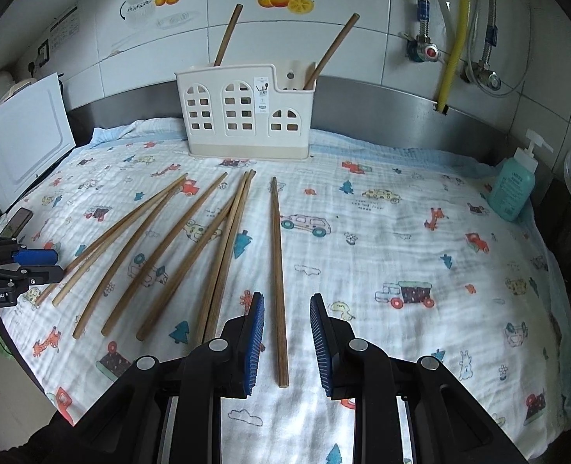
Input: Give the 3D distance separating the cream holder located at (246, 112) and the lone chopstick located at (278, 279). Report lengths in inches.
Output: 9 in
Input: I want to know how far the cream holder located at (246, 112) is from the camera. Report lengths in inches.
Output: 11 in
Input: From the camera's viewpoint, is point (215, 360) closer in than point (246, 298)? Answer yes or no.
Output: yes
